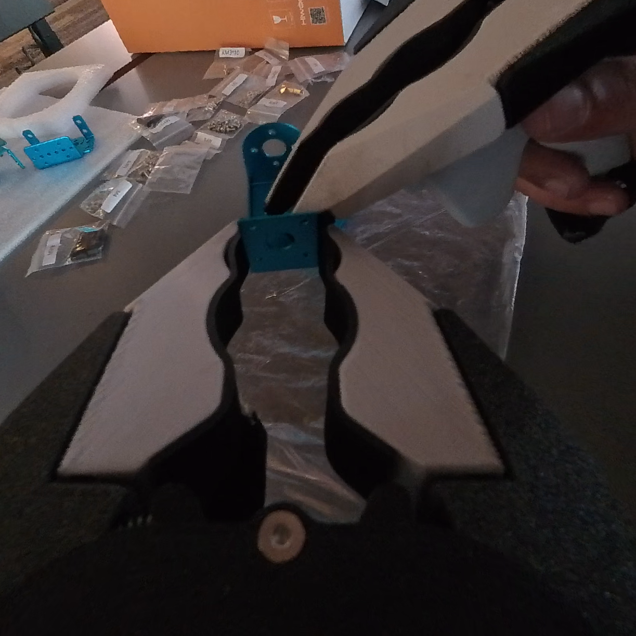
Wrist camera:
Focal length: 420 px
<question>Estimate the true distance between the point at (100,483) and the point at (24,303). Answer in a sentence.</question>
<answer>As the crow flies, the point at (100,483) to the point at (24,303) is 28.2 cm.</answer>
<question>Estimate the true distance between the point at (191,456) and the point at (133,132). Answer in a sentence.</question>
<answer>As the crow flies, the point at (191,456) to the point at (133,132) is 39.2 cm.</answer>
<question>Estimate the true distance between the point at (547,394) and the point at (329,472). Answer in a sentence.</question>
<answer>As the crow flies, the point at (547,394) to the point at (329,472) is 10.6 cm.</answer>
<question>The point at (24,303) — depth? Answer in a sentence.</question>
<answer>The point at (24,303) lies at roughly 28.1 cm from the camera.</answer>
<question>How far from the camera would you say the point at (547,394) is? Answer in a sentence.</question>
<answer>From the lens, the point at (547,394) is about 20.6 cm away.</answer>
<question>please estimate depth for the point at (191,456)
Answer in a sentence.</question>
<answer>The estimated depth of the point at (191,456) from the camera is 6.9 cm.</answer>
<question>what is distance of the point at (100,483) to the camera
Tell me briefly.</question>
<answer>The scene depth at the point at (100,483) is 6.3 cm.</answer>
